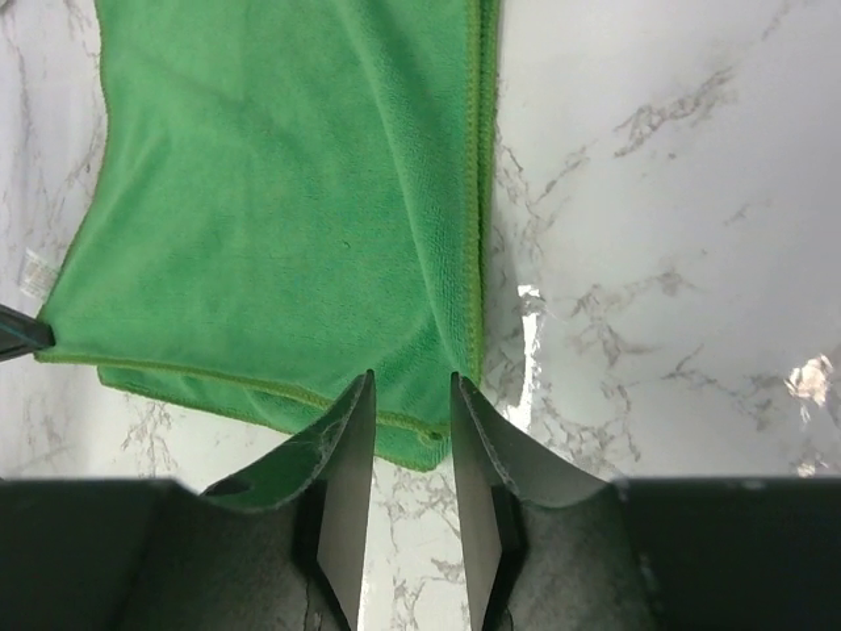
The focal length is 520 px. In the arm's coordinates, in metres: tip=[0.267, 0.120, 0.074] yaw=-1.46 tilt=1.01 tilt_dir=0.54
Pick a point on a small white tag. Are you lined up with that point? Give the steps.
Small white tag: at (40, 275)
Spot straight below the gripper: (503, 370)
Error right in the picture ~ -0.433 m
Error up in the picture ~ 0.063 m
Picture right, in the arm's axes = (cos(yaw), sin(yaw)) = (cos(-1.46), sin(-1.46)) = (0.111, -0.994)
Picture up, in the arm's axes = (-sin(yaw), cos(yaw)) = (0.994, 0.111)
Move = error right * picture right + error up * picture up = -0.433 * (0.111, -0.994) + 0.063 * (0.994, 0.111) = (0.015, 0.437) m
Target = tip + move = (0.267, 0.120) + (0.015, 0.437) = (0.282, 0.557) m
Length of the move = sqrt(0.015**2 + 0.437**2) = 0.437 m
Lined up (within 0.02 m)? 0.437 >= 0.02, so no
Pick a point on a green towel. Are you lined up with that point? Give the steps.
Green towel: at (279, 239)
Spot straight below the gripper: (503, 370)
Error right in the picture ~ -0.118 m
Error up in the picture ~ 0.061 m
Picture right, in the arm's axes = (cos(yaw), sin(yaw)) = (cos(-1.46), sin(-1.46)) = (0.111, -0.994)
Picture up, in the arm's axes = (-sin(yaw), cos(yaw)) = (0.994, 0.111)
Move = error right * picture right + error up * picture up = -0.118 * (0.111, -0.994) + 0.061 * (0.994, 0.111) = (0.048, 0.124) m
Target = tip + move = (0.267, 0.120) + (0.048, 0.124) = (0.315, 0.244) m
Length of the move = sqrt(0.048**2 + 0.124**2) = 0.133 m
Lined up (within 0.02 m)? 0.133 >= 0.02, so no
